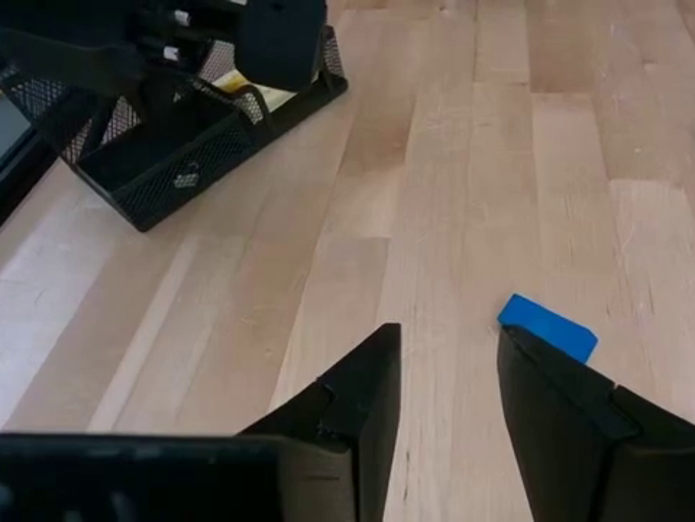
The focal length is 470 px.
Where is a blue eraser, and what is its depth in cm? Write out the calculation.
Location: (524, 313)
Edge pixels: (504, 307), (592, 350)
Span in pixels = √((592 - 504)² + (350 - 307)²) = 98 px
True span ≈ 5.0 cm
Distance from the camera = focal length × true span / span in pixels = 470 × 5.0 / 98 = 24.0 cm
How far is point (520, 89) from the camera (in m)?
0.384
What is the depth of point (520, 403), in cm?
9.0
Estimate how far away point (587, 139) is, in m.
0.339
